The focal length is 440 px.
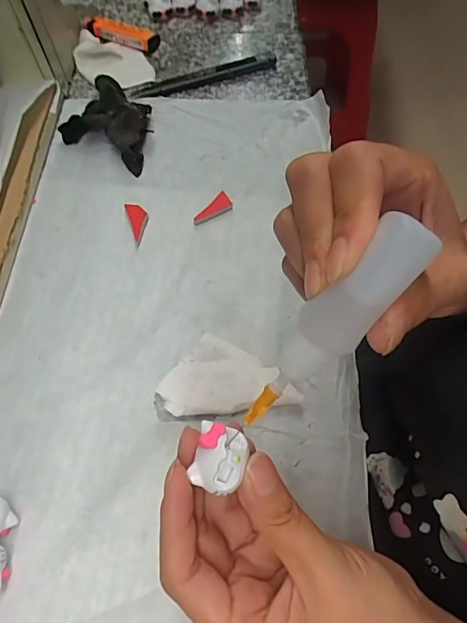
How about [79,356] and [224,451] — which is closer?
[224,451]

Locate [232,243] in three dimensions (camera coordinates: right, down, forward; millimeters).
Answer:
(-1, -51, 329)

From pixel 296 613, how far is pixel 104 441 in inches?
5.82

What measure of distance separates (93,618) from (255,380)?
0.149 m

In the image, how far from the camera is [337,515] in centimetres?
24.0

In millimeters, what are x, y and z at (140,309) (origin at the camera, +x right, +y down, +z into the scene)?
(-65, -1, 305)

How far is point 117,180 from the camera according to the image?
0.366 metres

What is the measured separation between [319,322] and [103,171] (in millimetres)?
293

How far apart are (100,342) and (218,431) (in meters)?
0.151

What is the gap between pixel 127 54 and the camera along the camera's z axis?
444mm

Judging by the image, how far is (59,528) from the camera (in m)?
0.241

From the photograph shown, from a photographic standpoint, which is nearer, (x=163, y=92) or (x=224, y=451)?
(x=224, y=451)

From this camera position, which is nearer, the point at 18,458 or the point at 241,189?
the point at 18,458

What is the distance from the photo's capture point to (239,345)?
0.289 metres

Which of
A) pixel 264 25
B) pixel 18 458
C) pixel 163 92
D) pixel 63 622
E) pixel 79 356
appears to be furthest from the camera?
pixel 264 25

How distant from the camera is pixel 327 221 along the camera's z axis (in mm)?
147

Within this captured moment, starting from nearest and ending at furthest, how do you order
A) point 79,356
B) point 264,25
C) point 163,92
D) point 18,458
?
1. point 18,458
2. point 79,356
3. point 163,92
4. point 264,25

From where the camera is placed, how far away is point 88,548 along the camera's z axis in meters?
0.235

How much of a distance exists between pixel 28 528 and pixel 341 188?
240 mm

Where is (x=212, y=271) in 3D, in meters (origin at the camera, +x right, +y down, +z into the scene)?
(-0.015, -0.029, 0.318)

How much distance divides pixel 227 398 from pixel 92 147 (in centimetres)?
26.2

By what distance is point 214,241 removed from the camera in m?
0.331

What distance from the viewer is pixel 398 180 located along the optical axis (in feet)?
0.483
